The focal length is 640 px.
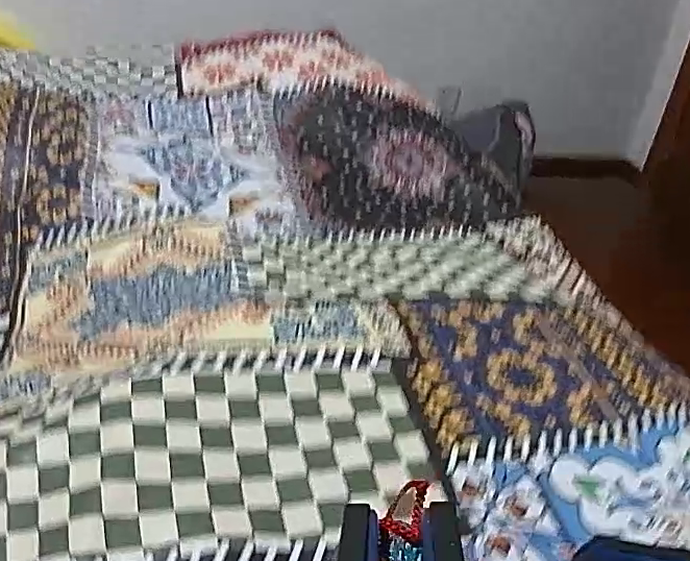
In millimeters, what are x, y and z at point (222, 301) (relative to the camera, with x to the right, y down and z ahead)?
(-83, 13, 431)

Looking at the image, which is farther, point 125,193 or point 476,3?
point 476,3

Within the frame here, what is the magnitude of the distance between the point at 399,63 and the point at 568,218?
71.2cm

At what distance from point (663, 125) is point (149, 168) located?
1995 millimetres

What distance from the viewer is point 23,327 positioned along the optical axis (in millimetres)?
417

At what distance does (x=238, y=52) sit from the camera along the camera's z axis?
2.551 feet

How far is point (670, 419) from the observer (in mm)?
324

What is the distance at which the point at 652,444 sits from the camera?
30.6 centimetres

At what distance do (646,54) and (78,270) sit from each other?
2.058 meters

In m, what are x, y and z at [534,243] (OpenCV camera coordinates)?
(0.189, -0.040, 0.627)

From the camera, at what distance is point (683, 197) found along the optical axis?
195.9 cm

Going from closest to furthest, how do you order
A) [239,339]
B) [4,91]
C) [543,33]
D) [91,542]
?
1. [91,542]
2. [239,339]
3. [4,91]
4. [543,33]

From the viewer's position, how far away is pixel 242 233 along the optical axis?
51.2 centimetres

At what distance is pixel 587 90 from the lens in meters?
1.935

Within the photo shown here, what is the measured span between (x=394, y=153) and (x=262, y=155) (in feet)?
0.474

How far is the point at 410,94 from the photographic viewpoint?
0.812 m

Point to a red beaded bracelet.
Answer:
(402, 513)

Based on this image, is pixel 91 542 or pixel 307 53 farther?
pixel 307 53

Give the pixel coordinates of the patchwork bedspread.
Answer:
[193,442]
